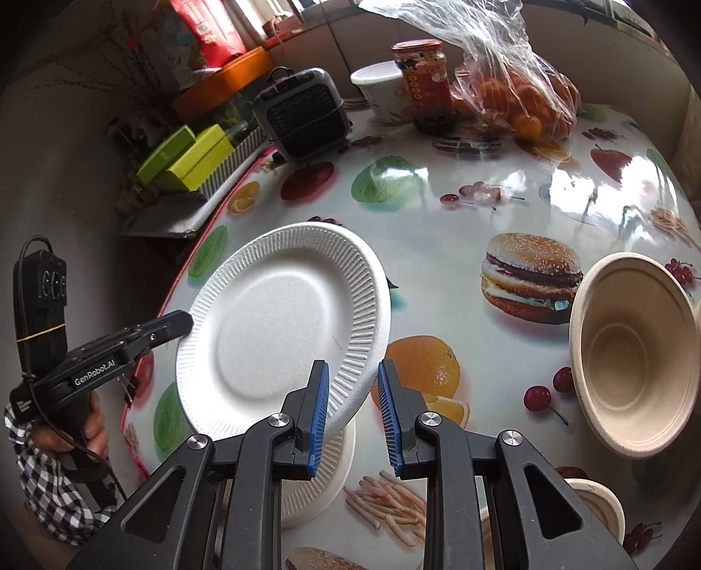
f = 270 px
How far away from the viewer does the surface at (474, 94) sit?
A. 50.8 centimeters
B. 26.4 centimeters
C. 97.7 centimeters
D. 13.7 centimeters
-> B
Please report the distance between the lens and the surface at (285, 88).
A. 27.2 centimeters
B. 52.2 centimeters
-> A
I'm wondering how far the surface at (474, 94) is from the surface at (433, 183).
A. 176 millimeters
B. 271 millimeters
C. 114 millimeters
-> A
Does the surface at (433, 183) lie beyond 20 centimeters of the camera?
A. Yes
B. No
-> A
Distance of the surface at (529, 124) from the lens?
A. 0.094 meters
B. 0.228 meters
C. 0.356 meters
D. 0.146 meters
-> B
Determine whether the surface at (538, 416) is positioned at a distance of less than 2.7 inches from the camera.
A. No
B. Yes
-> A
